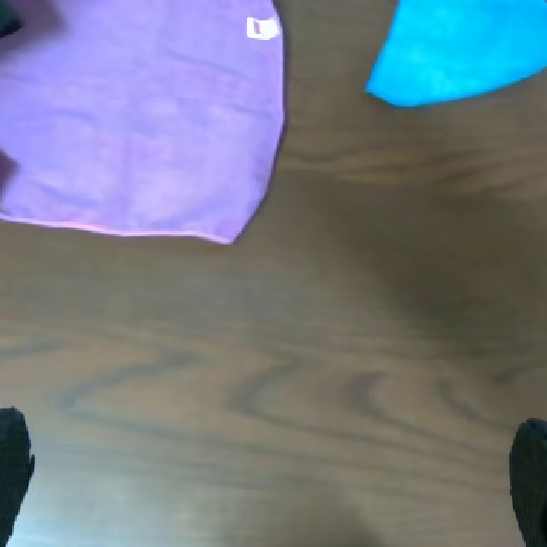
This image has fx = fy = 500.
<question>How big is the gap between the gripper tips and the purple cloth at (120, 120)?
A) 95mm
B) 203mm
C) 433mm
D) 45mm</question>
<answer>C</answer>
